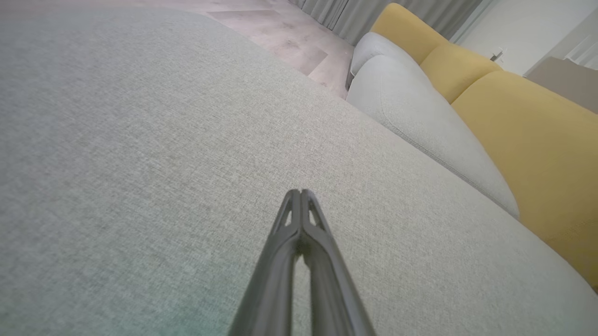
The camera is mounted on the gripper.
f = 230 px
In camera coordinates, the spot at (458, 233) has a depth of 24.9 centimeters.
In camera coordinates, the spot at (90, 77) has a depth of 16.1 centimeters.
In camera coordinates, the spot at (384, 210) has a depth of 21.4 centimeters.
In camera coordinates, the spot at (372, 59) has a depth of 132.4 centimeters.
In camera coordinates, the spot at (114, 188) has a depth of 12.3 centimeters.
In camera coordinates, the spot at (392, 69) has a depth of 103.7 centimeters.
